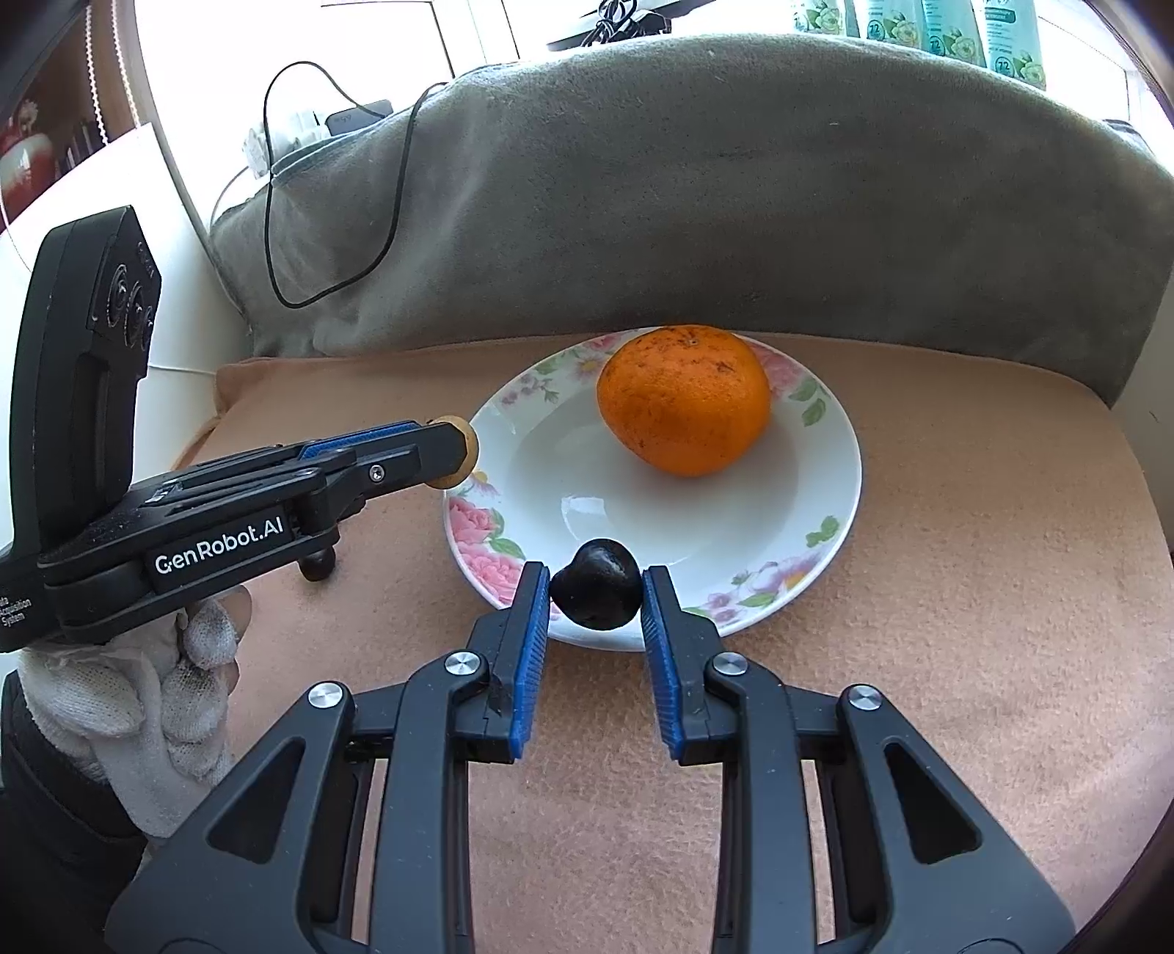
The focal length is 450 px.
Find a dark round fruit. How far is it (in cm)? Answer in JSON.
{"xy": [596, 593], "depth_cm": 11.2}
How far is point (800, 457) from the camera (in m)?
0.179
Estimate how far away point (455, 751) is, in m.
0.057
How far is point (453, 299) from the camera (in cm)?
26.4
